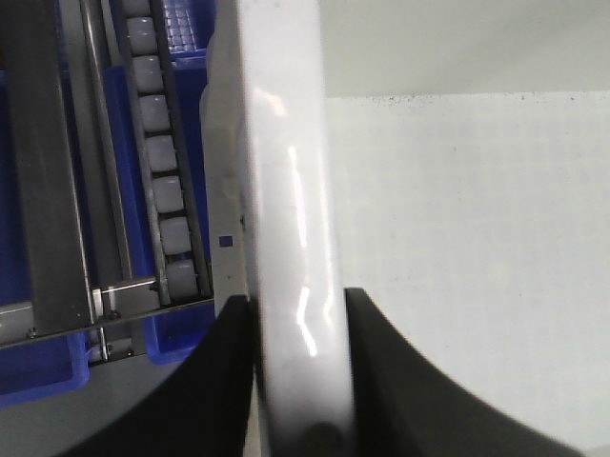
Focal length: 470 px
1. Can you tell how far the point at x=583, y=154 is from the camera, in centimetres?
Looks like 35.3 centimetres.
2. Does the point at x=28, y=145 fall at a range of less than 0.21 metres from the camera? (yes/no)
no
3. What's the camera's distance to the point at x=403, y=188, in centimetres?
32.2 centimetres from the camera.
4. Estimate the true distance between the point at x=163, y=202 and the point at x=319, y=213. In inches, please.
12.2 inches or so.
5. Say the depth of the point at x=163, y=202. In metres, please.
Depth: 0.381 metres.
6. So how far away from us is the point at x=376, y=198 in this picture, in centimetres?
Looks like 31.7 centimetres.
